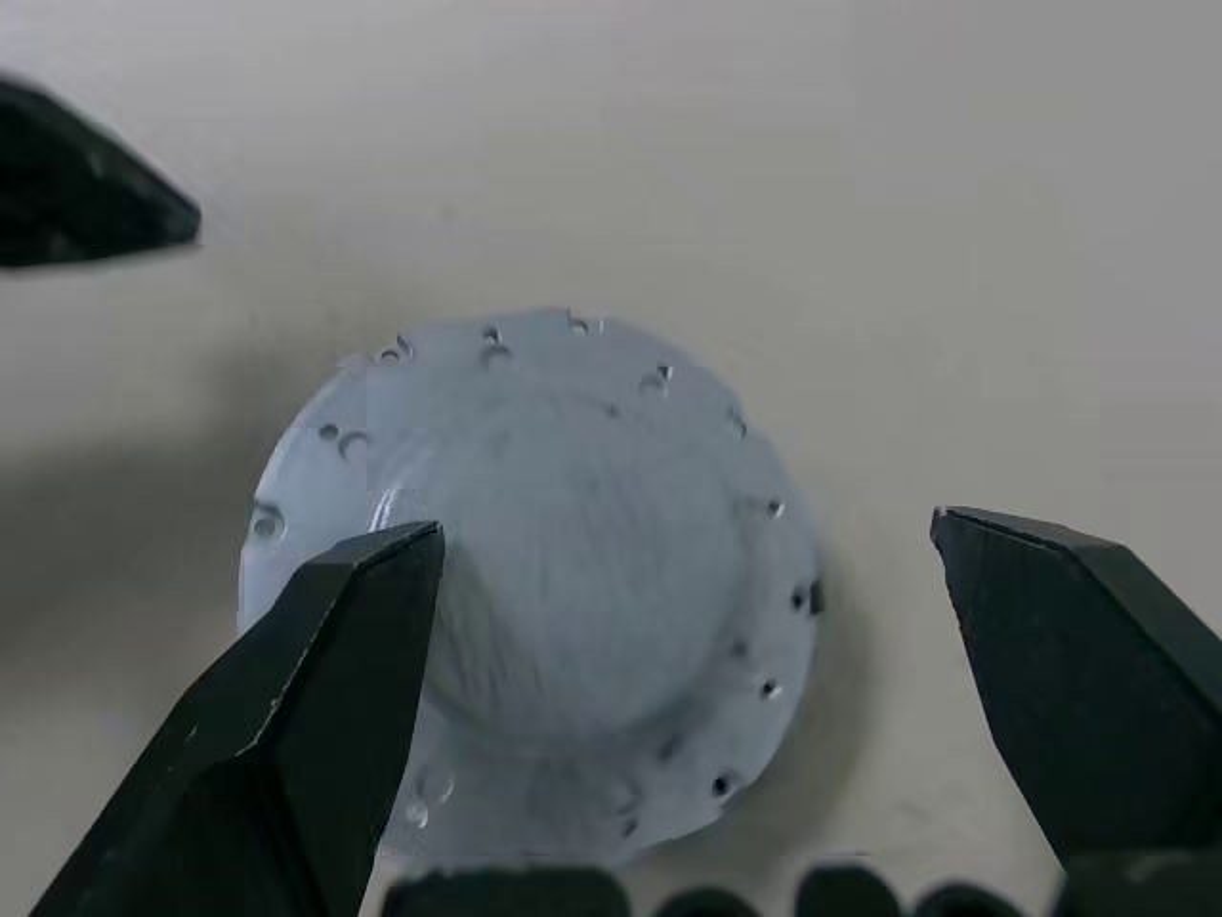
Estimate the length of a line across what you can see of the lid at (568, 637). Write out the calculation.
Actual span ≈ 8.0 cm
Edges: (382, 351), (694, 831)
Apparent span = √((694 - 382)² + (831 - 351)²) = 572 px
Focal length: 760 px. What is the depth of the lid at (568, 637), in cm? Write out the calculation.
Distance = focal length · actual span / apparent span = 760 · 8.0 / 572 = 10.6 cm
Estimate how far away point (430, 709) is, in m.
0.10
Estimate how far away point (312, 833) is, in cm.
6.2
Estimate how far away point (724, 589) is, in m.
0.10
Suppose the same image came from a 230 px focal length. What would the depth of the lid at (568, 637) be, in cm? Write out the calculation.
Distance = focal length · actual span / apparent span = 230 · 8.0 / 572 = 3.2 cm
